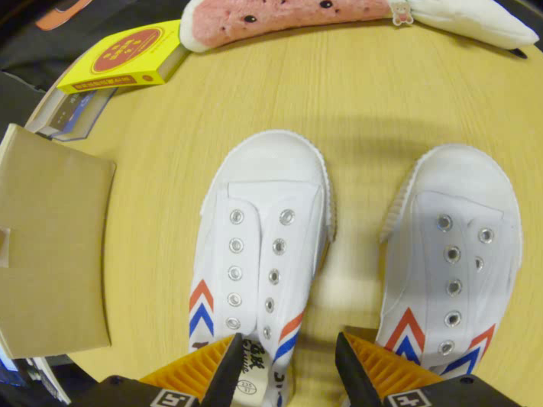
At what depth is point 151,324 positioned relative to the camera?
20.1cm

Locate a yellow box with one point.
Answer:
(126, 57)

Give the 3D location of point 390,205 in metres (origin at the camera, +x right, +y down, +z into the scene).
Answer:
(0.085, 0.000, 0.163)

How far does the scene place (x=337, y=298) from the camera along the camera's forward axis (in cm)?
15.7

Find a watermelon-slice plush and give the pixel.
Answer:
(282, 0)

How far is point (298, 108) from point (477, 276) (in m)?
0.207

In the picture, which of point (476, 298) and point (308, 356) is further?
point (308, 356)

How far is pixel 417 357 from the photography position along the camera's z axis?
0.085 meters

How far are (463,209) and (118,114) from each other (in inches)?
17.81

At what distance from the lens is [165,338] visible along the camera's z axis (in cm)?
19.2

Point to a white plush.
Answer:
(470,15)

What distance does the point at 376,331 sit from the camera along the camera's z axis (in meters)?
0.140

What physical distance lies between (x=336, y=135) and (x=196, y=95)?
18.8 centimetres

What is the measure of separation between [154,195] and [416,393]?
0.272 meters

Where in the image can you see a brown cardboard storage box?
(46, 240)

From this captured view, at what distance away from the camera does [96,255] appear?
23.9 centimetres

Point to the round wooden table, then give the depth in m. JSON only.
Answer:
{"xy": [351, 88], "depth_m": 0.204}

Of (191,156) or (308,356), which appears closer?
(308,356)

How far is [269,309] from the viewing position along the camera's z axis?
0.125 metres

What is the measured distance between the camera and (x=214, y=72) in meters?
0.272

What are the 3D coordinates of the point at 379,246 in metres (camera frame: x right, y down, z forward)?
(0.075, 0.033, 0.157)

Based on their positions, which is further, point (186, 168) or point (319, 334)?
point (186, 168)
